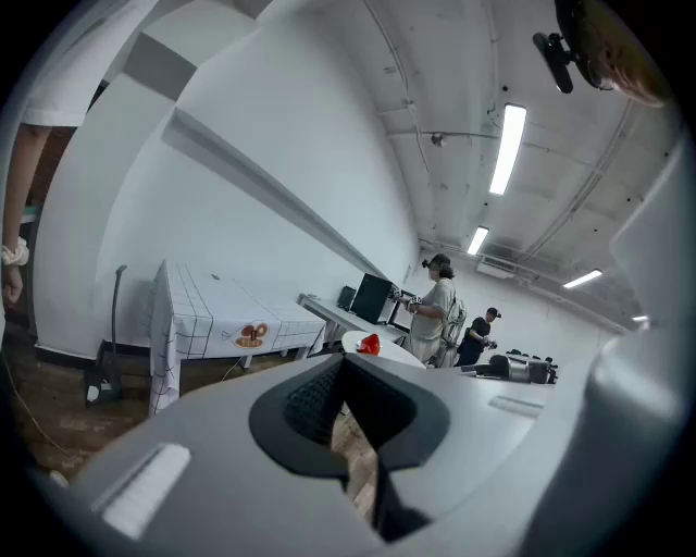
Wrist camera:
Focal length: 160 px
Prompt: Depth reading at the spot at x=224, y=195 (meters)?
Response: About 0.79 m from the camera.

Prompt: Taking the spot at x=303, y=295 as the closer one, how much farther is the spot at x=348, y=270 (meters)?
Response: 0.53 m farther.

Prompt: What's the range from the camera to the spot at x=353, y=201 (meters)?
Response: Roughly 1.60 m from the viewpoint.

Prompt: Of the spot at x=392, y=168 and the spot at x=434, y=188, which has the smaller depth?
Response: Looks like the spot at x=392, y=168.

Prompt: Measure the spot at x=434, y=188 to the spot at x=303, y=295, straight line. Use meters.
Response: Looks like 2.91 m.

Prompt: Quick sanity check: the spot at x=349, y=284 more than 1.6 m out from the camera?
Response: Yes

